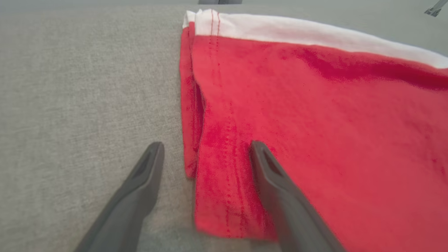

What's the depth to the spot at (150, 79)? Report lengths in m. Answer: approximately 0.129 m
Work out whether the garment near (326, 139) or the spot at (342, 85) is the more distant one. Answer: the spot at (342, 85)
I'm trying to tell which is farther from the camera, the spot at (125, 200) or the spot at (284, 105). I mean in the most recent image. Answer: the spot at (284, 105)
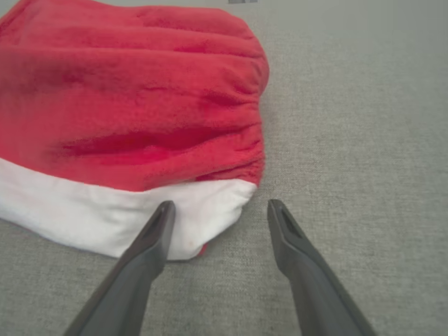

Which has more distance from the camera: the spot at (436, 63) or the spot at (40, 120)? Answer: the spot at (436, 63)
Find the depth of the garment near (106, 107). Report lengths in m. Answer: approximately 0.096 m
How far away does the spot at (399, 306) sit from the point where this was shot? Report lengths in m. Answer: approximately 0.080 m
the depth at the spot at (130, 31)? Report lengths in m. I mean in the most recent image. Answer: approximately 0.105 m
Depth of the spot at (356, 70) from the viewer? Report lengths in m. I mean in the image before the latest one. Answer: approximately 0.151 m
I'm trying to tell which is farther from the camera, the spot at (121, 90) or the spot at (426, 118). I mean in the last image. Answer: the spot at (426, 118)
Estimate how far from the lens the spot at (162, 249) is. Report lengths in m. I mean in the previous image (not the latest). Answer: approximately 0.084 m
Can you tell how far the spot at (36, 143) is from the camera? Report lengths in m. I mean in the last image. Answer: approximately 0.104 m
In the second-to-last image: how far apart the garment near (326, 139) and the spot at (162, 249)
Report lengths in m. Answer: approximately 0.096 m
